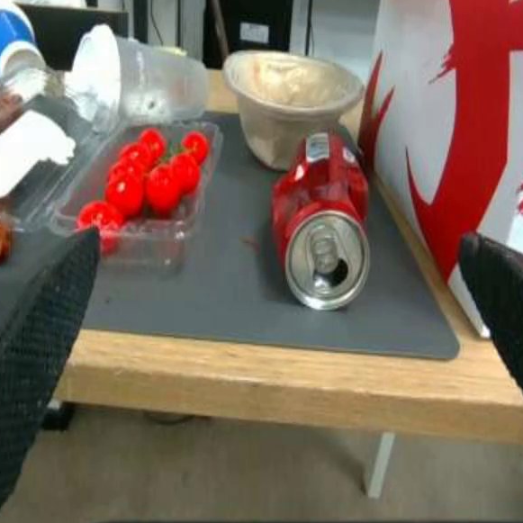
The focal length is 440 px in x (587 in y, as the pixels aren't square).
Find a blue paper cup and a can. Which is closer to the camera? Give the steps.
Blue paper cup: pixel (0, 33), depth ≈ 57.6 cm
Can: pixel (320, 197), depth ≈ 27.5 cm
Comparison: 27.5 < 57.6
Closer to the camera: can
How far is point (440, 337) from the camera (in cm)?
27.3
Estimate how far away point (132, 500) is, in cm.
103.5
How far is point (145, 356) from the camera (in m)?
0.25
